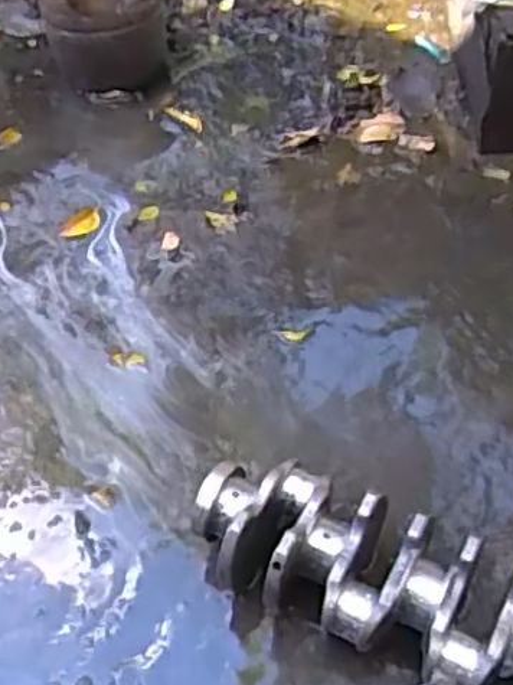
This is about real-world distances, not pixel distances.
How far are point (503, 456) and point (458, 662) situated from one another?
306 mm

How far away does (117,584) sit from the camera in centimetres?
97.5

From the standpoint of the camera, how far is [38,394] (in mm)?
1144

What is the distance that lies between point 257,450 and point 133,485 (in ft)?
0.51

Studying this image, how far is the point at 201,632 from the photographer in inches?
36.54

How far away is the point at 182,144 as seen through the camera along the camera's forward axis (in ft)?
4.93

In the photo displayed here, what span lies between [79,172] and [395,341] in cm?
58.2

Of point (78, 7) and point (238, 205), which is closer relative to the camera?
point (238, 205)

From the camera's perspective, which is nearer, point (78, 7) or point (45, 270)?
point (45, 270)

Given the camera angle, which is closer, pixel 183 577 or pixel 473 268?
pixel 183 577

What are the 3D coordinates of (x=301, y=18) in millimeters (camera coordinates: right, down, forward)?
(85, -616, 1686)

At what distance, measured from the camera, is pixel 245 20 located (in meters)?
1.70

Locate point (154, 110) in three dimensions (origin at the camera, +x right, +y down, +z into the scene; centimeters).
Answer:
(-17.8, -40.3, 153.2)

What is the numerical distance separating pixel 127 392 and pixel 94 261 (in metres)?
0.27

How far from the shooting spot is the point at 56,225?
136.2 cm

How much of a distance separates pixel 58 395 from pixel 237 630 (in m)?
0.40

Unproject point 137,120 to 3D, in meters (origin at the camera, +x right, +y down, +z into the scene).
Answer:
(-0.210, -0.389, 1.545)

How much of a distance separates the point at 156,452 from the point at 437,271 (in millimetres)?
476

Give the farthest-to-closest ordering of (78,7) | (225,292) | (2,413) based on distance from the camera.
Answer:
(78,7)
(225,292)
(2,413)

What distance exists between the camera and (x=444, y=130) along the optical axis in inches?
56.38

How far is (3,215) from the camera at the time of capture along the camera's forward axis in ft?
4.55

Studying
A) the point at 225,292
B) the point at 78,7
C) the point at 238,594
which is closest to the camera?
the point at 238,594

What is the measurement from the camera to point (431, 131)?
143.1 cm
